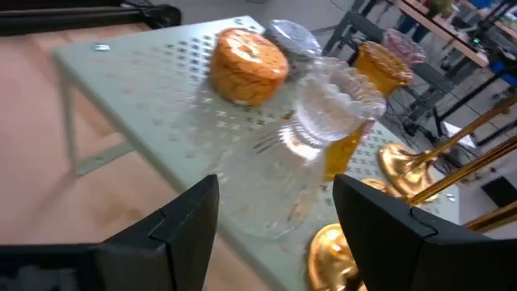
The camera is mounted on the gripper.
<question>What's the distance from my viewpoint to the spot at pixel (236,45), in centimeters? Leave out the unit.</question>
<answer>19.9</answer>
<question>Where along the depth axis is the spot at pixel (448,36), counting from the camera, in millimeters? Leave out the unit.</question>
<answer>2191</answer>
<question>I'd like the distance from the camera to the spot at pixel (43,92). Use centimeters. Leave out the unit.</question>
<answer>31.8</answer>
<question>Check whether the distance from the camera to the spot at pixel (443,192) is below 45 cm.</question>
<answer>Yes</answer>
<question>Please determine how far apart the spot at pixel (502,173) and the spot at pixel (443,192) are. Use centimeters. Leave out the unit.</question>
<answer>361.8</answer>
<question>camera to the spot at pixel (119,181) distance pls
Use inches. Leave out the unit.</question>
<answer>11.4</answer>
